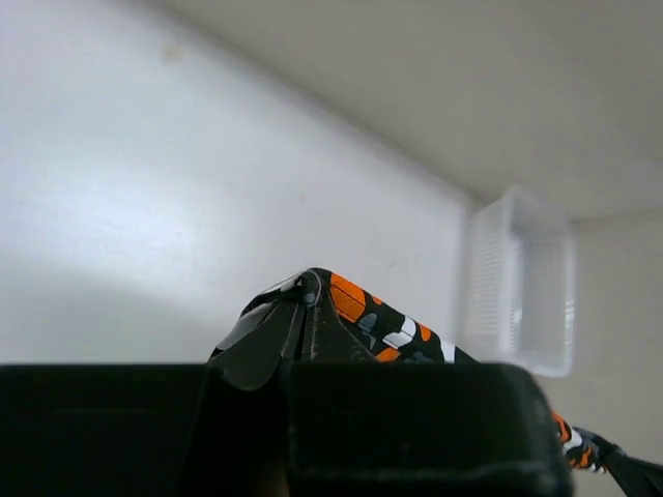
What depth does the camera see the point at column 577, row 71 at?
Its depth is about 48.5 cm.
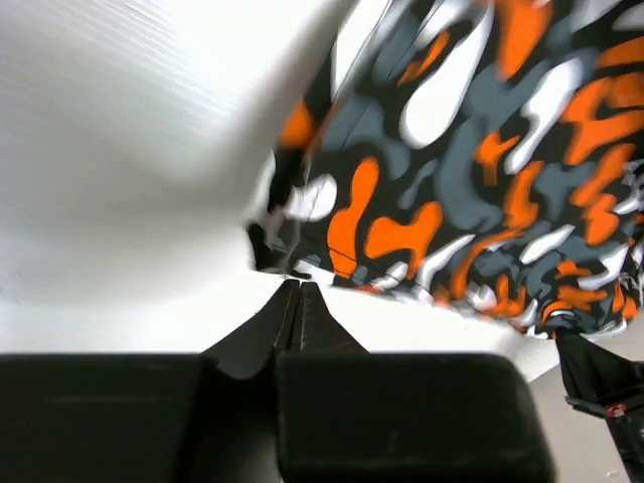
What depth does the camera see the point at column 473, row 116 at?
Its depth is about 19.4 cm.
